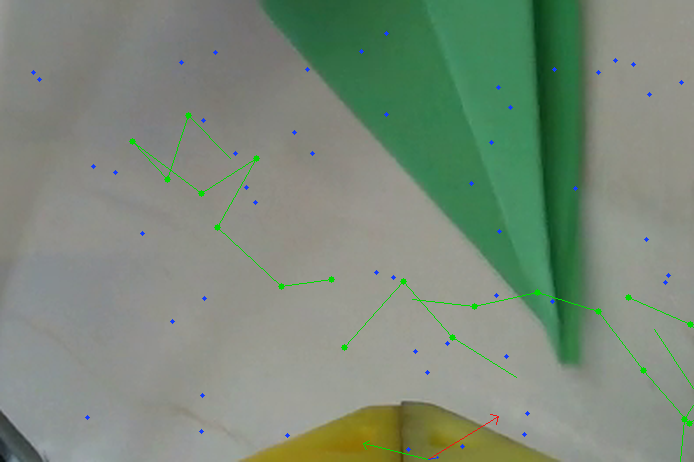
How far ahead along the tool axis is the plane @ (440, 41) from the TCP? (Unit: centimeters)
8.9cm
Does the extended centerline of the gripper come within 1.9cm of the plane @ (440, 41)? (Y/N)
N
